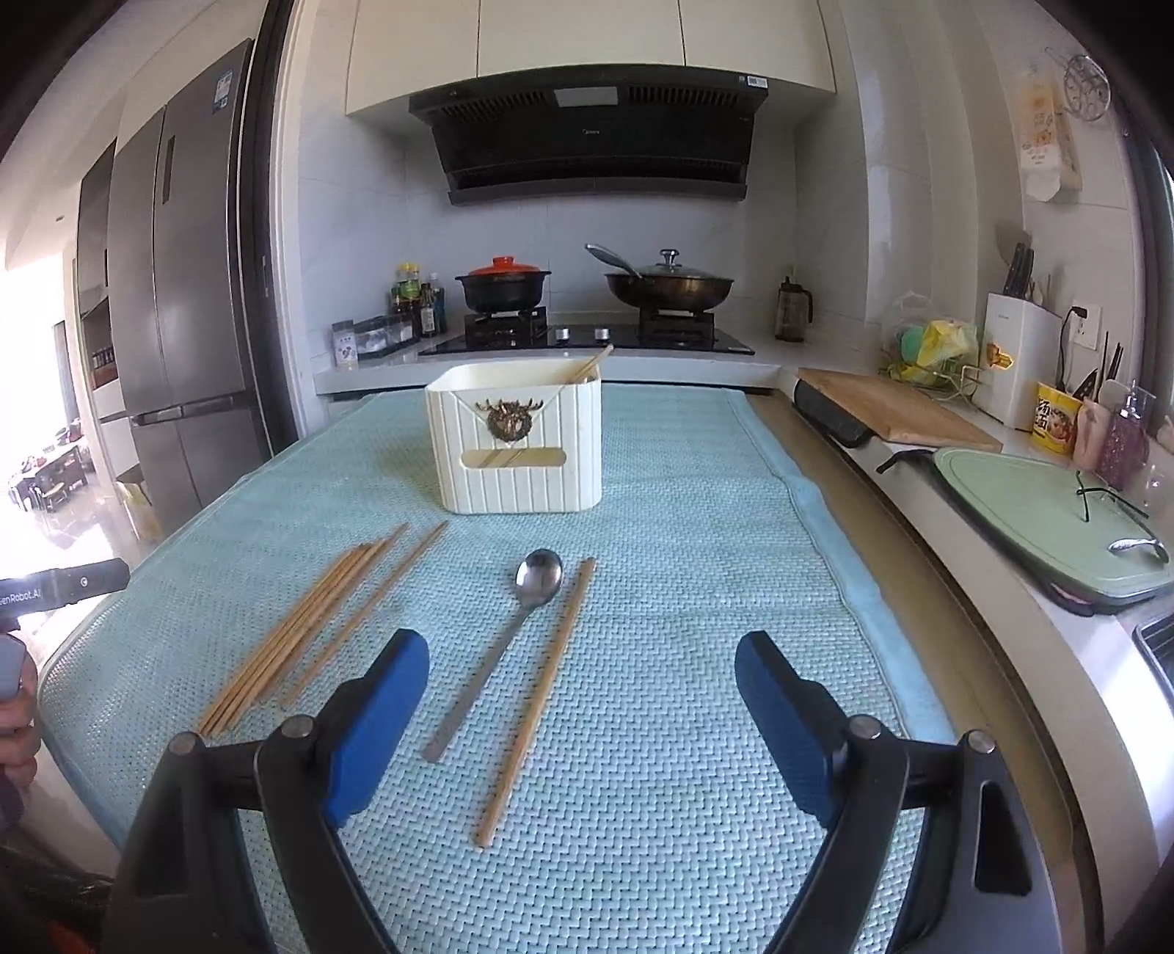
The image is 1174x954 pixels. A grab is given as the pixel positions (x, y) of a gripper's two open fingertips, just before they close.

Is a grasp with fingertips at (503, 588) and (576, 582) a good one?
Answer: Yes

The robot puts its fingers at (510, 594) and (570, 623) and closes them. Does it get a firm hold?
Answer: No

